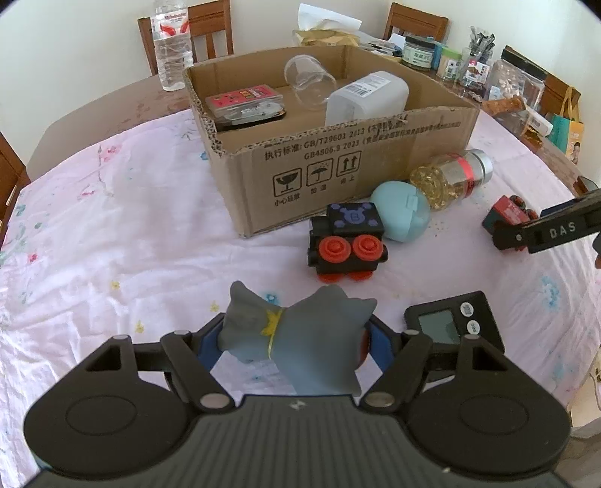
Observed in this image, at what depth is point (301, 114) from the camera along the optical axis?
0.295 m

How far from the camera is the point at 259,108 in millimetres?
280

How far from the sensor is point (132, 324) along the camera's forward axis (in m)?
0.159

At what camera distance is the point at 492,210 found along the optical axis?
0.659 feet

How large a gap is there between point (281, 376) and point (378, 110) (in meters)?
0.207

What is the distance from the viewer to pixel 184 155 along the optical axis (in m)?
0.268

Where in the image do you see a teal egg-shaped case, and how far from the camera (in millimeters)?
(400, 216), 194 millimeters

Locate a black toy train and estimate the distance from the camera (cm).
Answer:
(348, 240), 17.5 cm

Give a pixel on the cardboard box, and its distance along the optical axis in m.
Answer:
[338, 161], 0.184 m

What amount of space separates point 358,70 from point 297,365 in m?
0.409

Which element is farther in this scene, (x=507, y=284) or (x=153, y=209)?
(x=153, y=209)

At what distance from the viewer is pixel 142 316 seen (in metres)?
0.164

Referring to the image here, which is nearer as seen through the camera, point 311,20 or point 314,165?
point 314,165

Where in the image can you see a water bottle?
(171,45)

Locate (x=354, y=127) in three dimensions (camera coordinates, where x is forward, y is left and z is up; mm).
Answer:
(166, -37, 81)

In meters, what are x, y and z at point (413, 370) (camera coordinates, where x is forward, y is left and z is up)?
(0.070, -0.033, -0.034)

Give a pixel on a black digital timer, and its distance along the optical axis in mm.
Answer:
(451,323), 159 mm

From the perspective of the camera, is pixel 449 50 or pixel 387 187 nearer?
pixel 387 187

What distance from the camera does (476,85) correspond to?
0.445 m

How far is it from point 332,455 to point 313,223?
15.4cm

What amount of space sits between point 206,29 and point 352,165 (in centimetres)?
115.0

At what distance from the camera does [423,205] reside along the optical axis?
0.203 m

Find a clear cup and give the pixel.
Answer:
(310,81)
